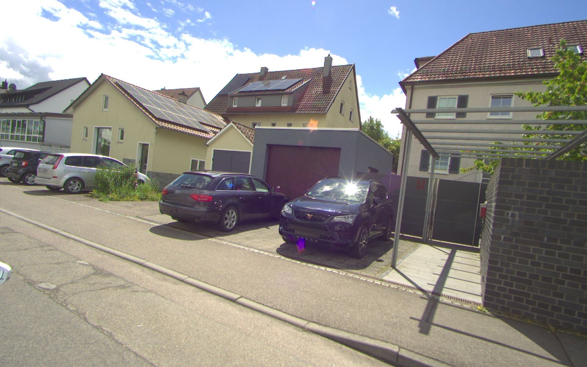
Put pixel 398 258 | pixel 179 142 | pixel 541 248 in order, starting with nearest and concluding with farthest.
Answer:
1. pixel 541 248
2. pixel 398 258
3. pixel 179 142

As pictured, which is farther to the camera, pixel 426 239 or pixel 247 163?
pixel 247 163

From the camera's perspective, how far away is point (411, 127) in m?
5.56

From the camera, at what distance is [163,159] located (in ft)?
56.4

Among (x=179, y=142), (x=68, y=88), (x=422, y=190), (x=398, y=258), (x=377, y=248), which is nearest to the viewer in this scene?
(x=398, y=258)

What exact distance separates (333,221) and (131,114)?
16.6m

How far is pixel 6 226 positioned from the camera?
6352 mm

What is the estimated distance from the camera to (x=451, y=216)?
9324mm

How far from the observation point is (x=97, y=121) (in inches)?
766

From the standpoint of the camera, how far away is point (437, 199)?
940 centimetres

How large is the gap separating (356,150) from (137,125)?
43.8 feet

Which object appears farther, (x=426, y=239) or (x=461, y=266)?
(x=426, y=239)

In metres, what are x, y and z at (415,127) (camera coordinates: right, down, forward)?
(2.35, -1.20, 5.89)

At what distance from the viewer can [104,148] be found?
20.7 metres

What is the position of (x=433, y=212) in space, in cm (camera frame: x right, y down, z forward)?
(437, 64, 950)

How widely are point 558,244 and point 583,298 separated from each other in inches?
24.9

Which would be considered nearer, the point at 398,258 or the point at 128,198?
the point at 398,258

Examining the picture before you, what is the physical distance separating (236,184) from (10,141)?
102ft

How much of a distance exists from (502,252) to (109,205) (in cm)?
1079

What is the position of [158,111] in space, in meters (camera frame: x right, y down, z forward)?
(-7.97, -4.52, 17.61)

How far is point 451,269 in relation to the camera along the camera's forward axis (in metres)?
6.06

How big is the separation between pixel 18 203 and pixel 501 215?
39.7 ft

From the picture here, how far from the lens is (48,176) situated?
37.0 feet
